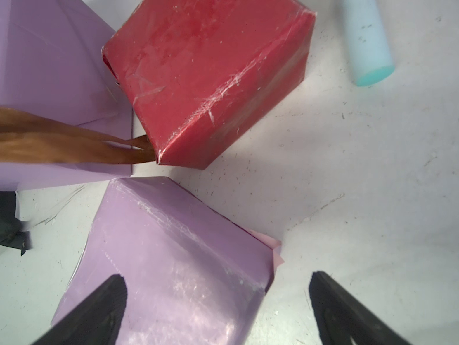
How far does the arm still need to advance before the fingertips are even with the brown ribbon, in centimeters? Leave out the unit. 6.2
Find how much the brown ribbon is above or below the end effector axis, per the wrist camera. Give it in centimeters. Leave out the unit. Positive means up. 4.9
In this wrist-cam shot, is the brown ribbon on the left or the right side of the fingers? left
